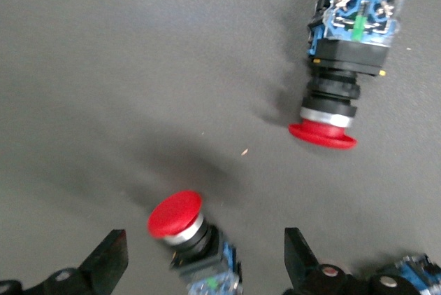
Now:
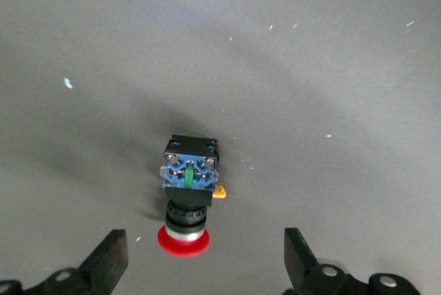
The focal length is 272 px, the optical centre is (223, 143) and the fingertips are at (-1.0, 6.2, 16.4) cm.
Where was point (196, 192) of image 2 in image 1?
[365, 48]
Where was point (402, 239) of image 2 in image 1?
out of view
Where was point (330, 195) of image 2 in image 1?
out of view
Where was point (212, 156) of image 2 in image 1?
out of view
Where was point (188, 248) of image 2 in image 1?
[333, 137]
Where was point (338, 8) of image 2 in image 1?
out of view
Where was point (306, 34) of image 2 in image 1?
out of view
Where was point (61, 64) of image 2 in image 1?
out of view
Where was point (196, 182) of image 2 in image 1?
[366, 35]
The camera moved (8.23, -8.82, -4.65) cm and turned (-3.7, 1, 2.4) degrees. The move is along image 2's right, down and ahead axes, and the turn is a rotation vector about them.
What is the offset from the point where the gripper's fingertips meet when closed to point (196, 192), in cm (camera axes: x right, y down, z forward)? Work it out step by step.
Same point in image 1: (365, 48)
Lens distortion: small
With the camera's turn undone = (365, 48) rotated by (3.7, -1, -2.4) degrees = (358, 23)
Disparity in y = 23 − 192 = -169 px
Pixels from centre = 23 − 143 = -120 px
Depth = (focal length × move down − pixels from centre × move ahead) / disparity = (272 × (-8.82) − (-120) × (-4.65)) / (-169) = (-2399.04 − 558) / (-169) = -2957.04 / (-169) = 17.5 cm
Right of the camera = (x − centre x) × depth / focal length = (196 − 223) × 17.5 / 272 = -1.7 cm
Down from the camera = (y − centre y) × depth / focal length = (192 − 143) × 17.5 / 272 = 3.2 cm
Offset = (right, down, depth) − fingertips = (-1.7, 3.2, 17.5) − (-1.0, 6.2, 16.4) = (-0.7, -3.0, 1.1) cm
Between the fingers? no
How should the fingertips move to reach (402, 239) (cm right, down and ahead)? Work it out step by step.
Same point in image 1: out of view, so can't triangulate
Estimated depth ≈ 23.4 cm
Right of the camera ≈ 15.6 cm
Down from the camera ≈ 8.3 cm
Offset = (right, down, depth) − fingertips = (15.6, 8.3, 23.4) − (-1.0, 6.2, 16.4) = (16.6, 2.1, 7.0) cm
Between the fingers? no
